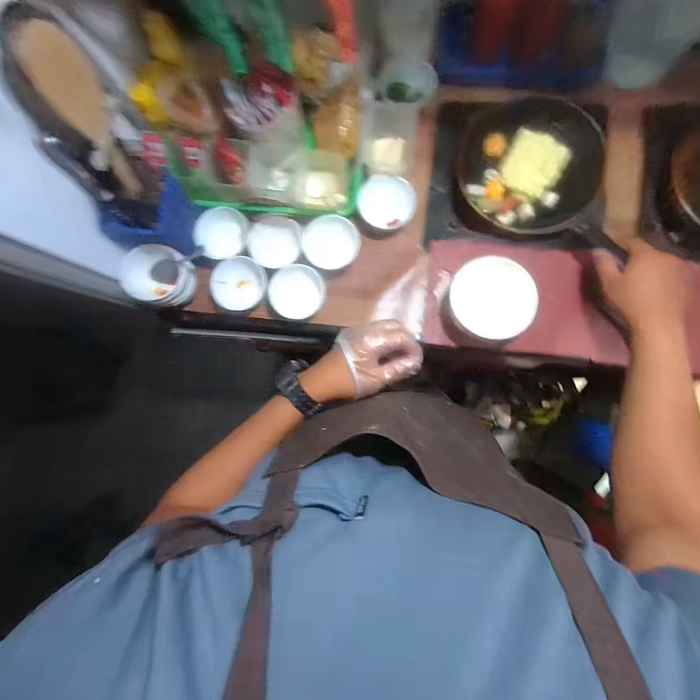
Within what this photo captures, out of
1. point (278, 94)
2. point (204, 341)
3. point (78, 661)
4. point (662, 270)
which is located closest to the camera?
point (78, 661)

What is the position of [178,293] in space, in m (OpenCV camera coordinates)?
(-0.285, -0.094, 0.550)

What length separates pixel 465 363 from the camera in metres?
1.263

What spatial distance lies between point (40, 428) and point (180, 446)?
0.257 meters

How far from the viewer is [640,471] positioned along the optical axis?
0.393 m

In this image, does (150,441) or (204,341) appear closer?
(150,441)

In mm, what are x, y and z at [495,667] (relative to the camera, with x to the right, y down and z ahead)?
(65, 143, 148)

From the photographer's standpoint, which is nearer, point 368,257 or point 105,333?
point 105,333

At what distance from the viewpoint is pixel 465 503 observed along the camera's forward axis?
9.35 inches

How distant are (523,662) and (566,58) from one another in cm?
82.7

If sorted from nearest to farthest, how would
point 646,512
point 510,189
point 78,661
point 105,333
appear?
1. point 78,661
2. point 646,512
3. point 105,333
4. point 510,189

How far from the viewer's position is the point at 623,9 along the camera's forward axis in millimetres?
511

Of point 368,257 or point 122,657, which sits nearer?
point 122,657

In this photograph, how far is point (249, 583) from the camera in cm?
17.2

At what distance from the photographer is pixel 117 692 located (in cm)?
14.0

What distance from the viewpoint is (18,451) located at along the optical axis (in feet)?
1.157

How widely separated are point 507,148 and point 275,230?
0.437 m

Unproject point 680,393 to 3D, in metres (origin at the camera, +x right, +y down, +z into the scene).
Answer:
(0.385, 0.051, 0.386)

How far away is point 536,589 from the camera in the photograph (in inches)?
7.30

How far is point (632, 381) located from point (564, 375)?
2.846 ft

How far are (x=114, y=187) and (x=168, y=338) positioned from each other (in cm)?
24.7

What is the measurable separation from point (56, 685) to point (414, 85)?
81.6cm

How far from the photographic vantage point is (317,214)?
567 mm
